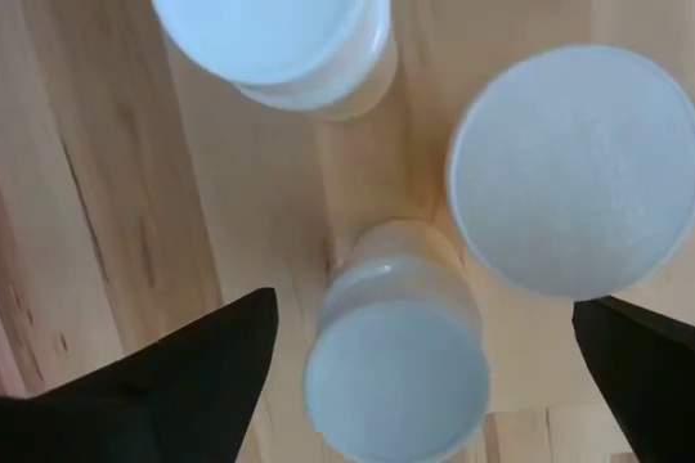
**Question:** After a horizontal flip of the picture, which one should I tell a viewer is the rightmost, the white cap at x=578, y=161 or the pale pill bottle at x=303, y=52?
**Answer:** The pale pill bottle.

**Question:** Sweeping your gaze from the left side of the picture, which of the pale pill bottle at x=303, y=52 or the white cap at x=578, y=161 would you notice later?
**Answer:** The white cap.

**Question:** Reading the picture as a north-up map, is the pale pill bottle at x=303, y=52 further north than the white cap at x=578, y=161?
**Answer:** Yes.

